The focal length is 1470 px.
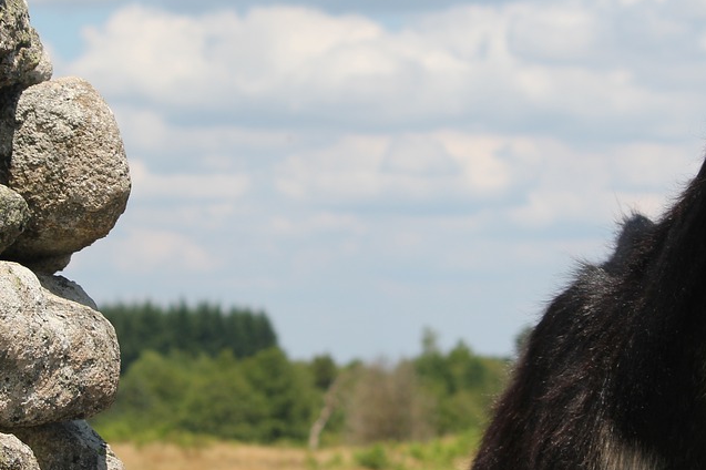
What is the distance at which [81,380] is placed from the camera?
476cm

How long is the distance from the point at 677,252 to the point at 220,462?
901 inches

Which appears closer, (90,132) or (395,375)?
(90,132)

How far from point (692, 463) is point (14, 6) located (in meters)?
2.74

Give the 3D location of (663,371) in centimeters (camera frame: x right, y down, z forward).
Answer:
(105, 46, 492)

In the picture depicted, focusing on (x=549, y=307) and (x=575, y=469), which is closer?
(x=575, y=469)

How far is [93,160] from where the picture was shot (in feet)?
16.2

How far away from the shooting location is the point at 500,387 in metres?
6.76

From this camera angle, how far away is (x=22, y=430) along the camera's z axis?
4930 millimetres

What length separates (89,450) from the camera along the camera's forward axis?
5.11m

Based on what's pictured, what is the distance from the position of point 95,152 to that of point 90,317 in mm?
550

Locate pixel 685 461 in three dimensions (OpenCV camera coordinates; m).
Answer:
(1.13, 0.77, 4.96)

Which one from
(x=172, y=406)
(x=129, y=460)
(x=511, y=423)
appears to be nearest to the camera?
(x=511, y=423)

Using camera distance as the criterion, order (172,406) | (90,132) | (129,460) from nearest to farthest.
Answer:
(90,132) < (129,460) < (172,406)

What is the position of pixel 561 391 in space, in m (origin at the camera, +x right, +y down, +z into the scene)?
(0.77, 0.58, 5.42)

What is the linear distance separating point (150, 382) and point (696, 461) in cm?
6176

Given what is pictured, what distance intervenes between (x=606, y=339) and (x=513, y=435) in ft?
2.35

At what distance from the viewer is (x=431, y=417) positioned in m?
41.4

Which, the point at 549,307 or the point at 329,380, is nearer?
the point at 549,307

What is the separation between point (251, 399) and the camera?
5784 centimetres

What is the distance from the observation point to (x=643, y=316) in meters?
5.07

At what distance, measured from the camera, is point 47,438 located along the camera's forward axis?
5.01 m

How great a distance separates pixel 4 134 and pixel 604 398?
224 centimetres
